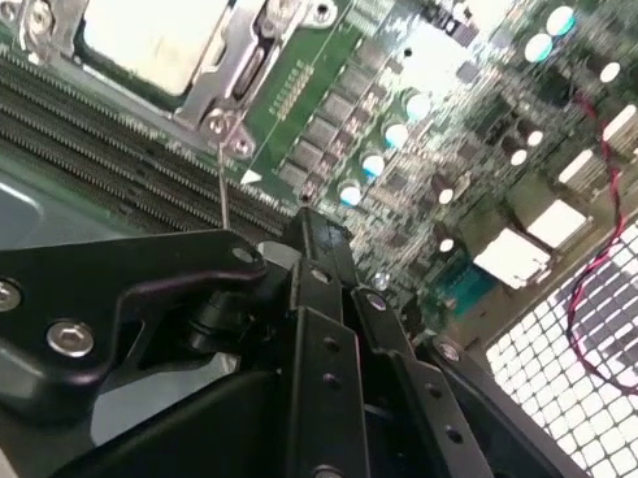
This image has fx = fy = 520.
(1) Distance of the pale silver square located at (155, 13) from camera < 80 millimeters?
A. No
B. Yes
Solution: A
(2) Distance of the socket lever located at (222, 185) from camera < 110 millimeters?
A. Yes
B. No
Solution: B
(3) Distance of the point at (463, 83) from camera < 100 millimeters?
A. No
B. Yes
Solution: A
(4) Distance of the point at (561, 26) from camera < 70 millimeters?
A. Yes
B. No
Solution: B
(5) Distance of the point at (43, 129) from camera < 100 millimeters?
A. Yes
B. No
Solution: B
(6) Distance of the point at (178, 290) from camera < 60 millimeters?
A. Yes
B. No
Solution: B
